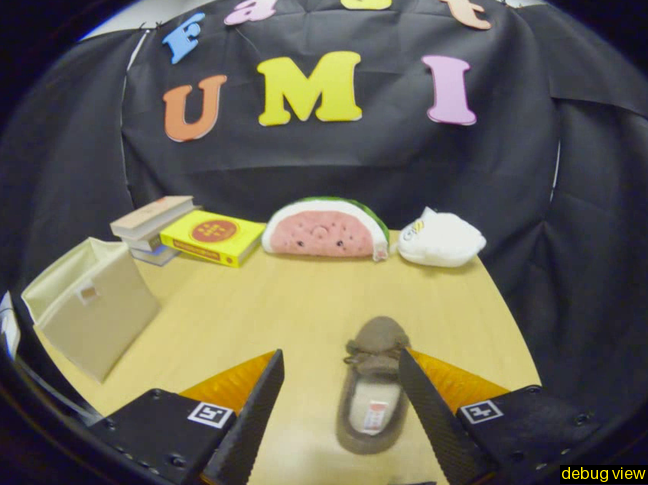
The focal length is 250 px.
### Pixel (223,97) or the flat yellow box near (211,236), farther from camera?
Pixel (223,97).

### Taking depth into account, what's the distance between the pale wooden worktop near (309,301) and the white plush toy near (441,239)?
31.3 centimetres.

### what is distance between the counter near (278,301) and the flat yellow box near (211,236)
30.4 centimetres.

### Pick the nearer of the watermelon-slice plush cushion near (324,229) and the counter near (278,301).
The counter.

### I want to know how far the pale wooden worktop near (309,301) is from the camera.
44.5 centimetres.

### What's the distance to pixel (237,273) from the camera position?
54.4 centimetres.

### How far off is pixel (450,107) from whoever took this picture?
59.8 centimetres.

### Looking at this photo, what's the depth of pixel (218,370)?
28.8 centimetres.

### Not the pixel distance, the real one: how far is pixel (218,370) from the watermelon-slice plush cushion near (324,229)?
40.2 centimetres.

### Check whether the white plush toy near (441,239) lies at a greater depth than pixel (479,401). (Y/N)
Y.

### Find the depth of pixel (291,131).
75.4 centimetres.

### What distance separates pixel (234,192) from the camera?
89.8 centimetres.

